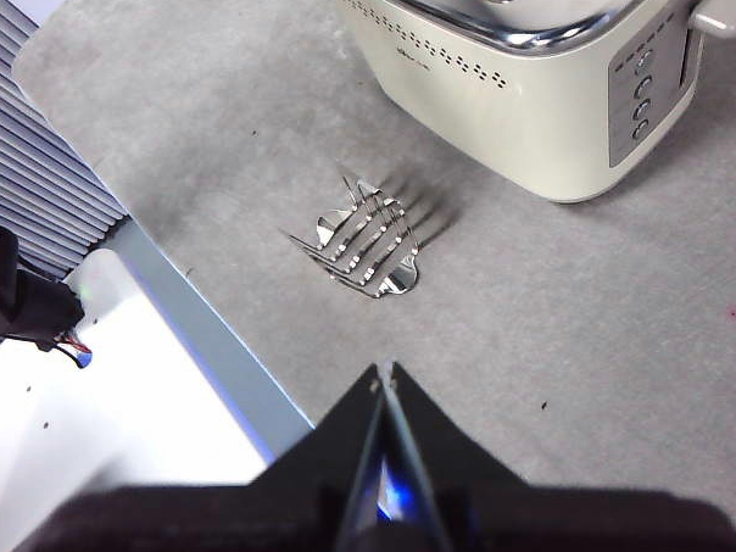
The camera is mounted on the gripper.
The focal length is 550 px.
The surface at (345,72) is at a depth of 22 inches.
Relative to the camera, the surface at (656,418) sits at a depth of 13 inches.
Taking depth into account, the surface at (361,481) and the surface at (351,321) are 14 inches apart.
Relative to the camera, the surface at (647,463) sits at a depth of 13 inches.
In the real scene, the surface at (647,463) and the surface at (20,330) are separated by 21 inches, point to point.
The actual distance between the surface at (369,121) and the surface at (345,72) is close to 3 inches.
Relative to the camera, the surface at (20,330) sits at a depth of 20 inches.
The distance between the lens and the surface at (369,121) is 21 inches.
